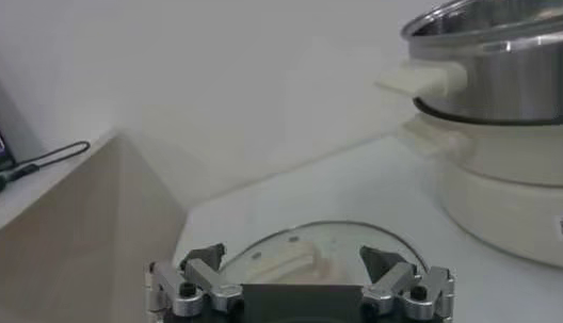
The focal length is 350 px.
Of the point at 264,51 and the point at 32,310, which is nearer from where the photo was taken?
the point at 264,51

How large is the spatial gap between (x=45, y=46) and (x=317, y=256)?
573mm

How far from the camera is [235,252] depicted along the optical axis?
510 mm

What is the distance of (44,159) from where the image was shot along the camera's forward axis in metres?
0.531

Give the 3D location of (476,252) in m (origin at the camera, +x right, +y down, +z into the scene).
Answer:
(0.200, 0.093, 0.358)

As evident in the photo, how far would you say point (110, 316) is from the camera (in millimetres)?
808

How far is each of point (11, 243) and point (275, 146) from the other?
1.920 ft

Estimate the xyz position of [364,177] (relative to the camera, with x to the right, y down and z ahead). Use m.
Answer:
(0.133, 0.026, 0.565)

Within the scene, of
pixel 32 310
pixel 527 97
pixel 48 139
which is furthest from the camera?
pixel 32 310

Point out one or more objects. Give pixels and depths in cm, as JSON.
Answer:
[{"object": "steamer", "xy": [524, 31], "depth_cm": 23.2}]

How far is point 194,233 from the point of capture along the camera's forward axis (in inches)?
23.60

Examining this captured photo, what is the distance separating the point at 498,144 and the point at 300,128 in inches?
16.05

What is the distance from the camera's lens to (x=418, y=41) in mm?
312

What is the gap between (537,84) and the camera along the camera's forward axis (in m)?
0.241

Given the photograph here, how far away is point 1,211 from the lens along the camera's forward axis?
376 mm

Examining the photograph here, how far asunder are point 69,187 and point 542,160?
74.2 cm

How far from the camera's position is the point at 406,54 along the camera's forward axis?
0.614m

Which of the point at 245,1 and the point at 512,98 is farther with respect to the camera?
the point at 245,1
